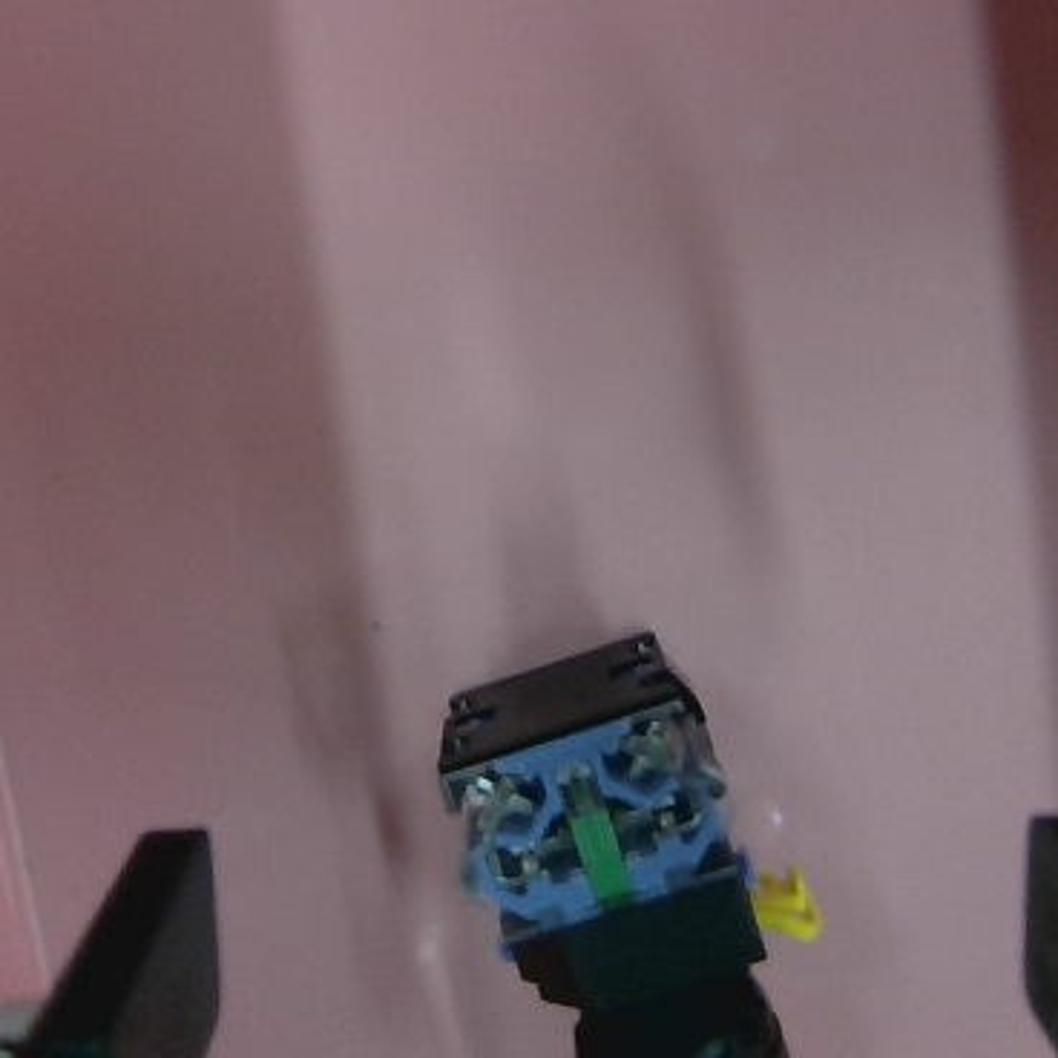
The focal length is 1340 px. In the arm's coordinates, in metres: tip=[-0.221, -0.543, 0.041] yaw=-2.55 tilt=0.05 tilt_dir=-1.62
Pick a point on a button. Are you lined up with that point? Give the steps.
Button: at (593, 829)
Where the gripper would land: (602, 808)
Error right in the image ≈ -0.001 m
Error up in the image ≈ -0.003 m
Image right, in the arm's axes = (cos(yaw), sin(yaw)) = (cos(-2.55), sin(-2.55)) = (-0.830, -0.558)
Image up, in the arm's axes = (-sin(yaw), cos(yaw)) = (0.558, -0.830)
Move = error right × image right + error up × image up = -0.001 × (-0.830, -0.558) + (-0.003) × (0.558, -0.830) = (-0.001, 0.003) m
Goal = tip + move = (-0.221, -0.543) + (-0.001, 0.003) = (-0.222, -0.540) m
Distance to move = √((-0.001)² + 0.003²) = 0.003 m
Lined up (within 0.02 m)? 0.003 < 0.02, so yes
